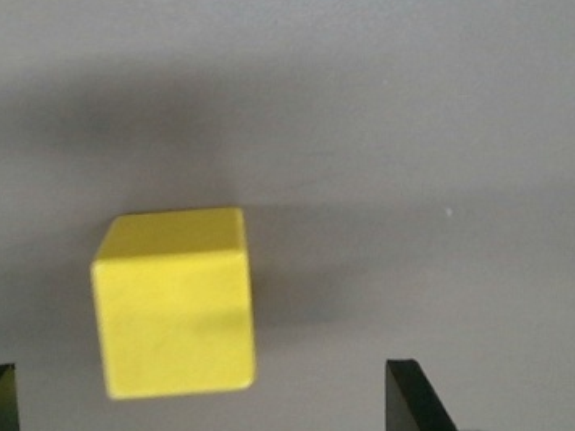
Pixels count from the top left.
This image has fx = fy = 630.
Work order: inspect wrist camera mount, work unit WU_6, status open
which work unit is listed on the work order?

WU_6

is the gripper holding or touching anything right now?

No, it doesn't appear to be holding or touching anything.

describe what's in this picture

A yellow cube-shaped block sits on a plain grey surface, with dark gripper fingertips poking in at the bottom of the frame.

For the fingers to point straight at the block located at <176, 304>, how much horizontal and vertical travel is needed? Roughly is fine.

The offset is 1 cm to the left and 0 cm up.

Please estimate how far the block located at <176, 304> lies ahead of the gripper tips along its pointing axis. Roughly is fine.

Estimated 4 cm.

